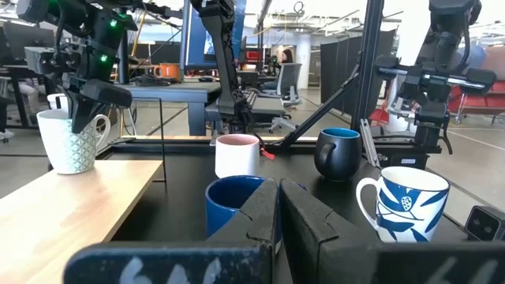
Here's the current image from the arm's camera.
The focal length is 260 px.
In gripper coordinates, the offset from the fingertips to the dark blue mug at (230, 190) is 4.6 cm to the left, 13.4 cm down and 23.0 cm forward.
With respect to the gripper tips, the lateral displacement of the blue-and-white leaf-print mug at (413, 189) is 18.4 cm to the right.
Ignoring sideways offset, the handle at (367, 181) is ahead of the fingertips along the approach axis by 24.2 cm.
The lateral shift required before the jaws line up with the handle at (367, 181) is 15.7 cm to the right.
To be level with the blue-and-white leaf-print mug at (413, 189), the gripper must still advance 17.8 cm.
